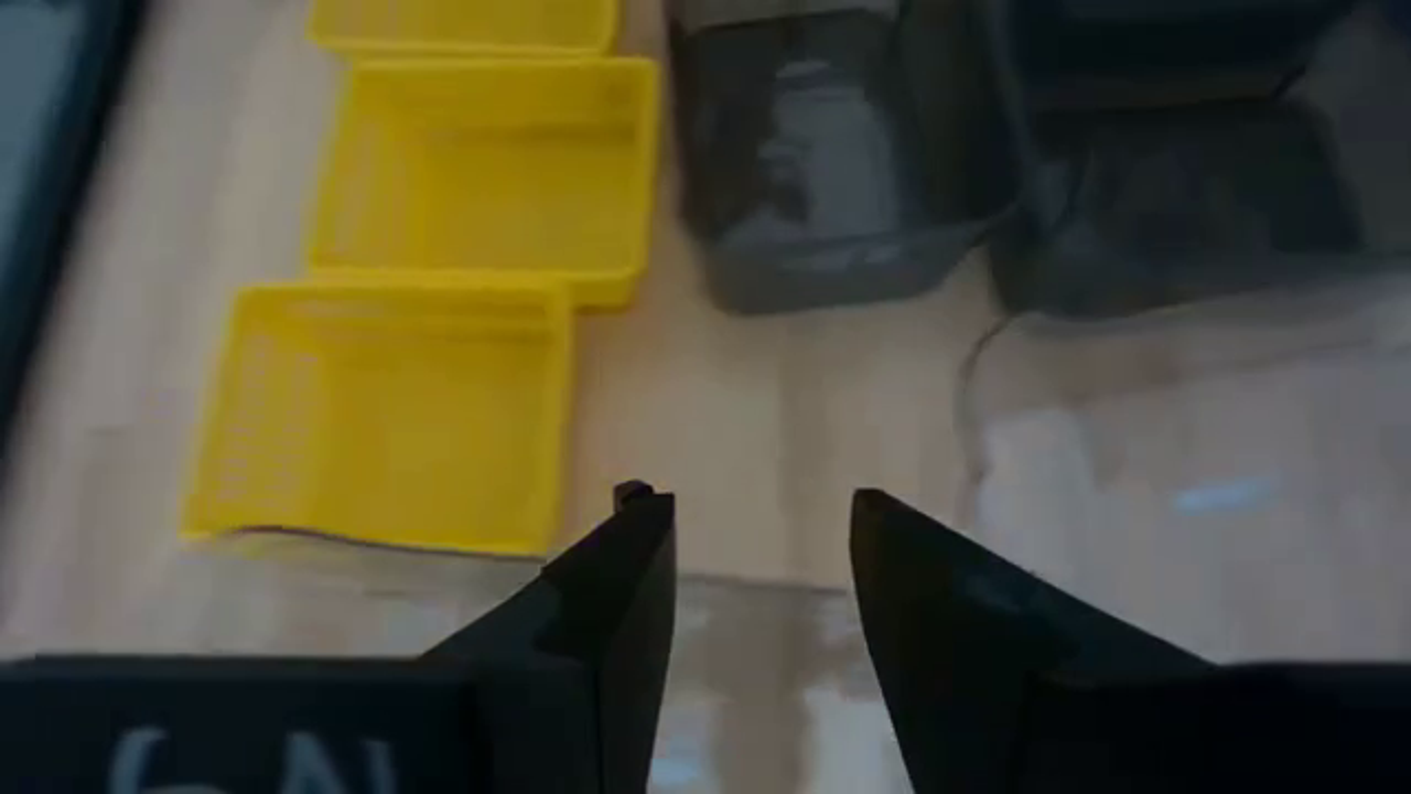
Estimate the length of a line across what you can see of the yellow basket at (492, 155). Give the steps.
Actual size ≈ 15.8 cm
Edge pixels: (328, 150), (653, 186)
Size in pixels = √((653 − 328)² + (186 − 150)²) = 327 px
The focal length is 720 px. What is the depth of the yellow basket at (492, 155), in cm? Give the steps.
Depth = focal length × actual size ÷ size in pixels = 720 × 15.8 ÷ 327 = 34.8 cm
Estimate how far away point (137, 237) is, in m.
0.39
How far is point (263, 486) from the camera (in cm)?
32.5
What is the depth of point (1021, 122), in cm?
27.6
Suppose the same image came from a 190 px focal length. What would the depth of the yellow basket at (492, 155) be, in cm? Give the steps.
Depth = focal length × actual size ÷ size in pixels = 190 × 15.8 ÷ 327 = 9.2 cm
